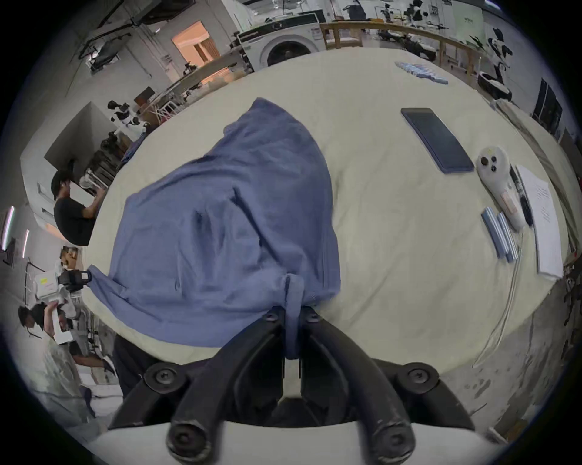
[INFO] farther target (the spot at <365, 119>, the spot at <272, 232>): the spot at <365, 119>
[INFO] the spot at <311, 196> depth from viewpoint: 8.5 in
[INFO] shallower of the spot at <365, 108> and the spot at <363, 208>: the spot at <363, 208>
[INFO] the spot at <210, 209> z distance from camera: 10.2 in
